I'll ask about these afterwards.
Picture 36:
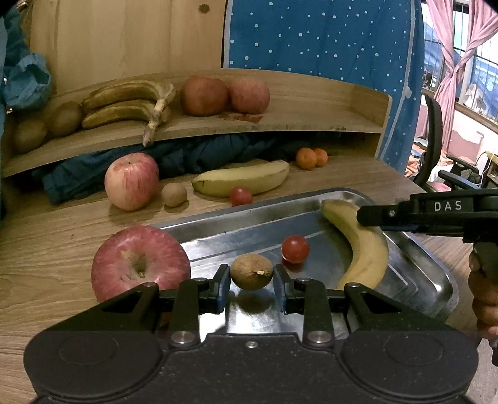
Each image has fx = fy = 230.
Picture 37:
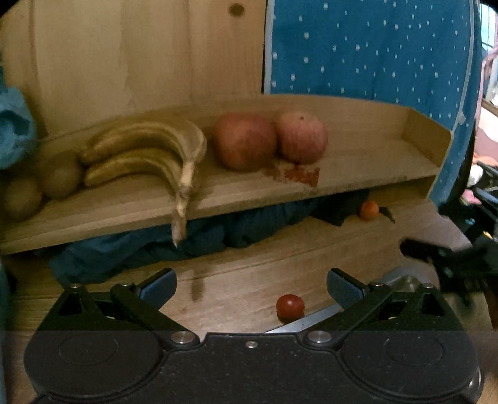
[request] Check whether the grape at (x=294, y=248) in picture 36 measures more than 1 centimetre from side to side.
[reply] yes
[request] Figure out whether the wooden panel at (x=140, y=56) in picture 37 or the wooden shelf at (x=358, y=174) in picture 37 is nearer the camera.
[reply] the wooden panel
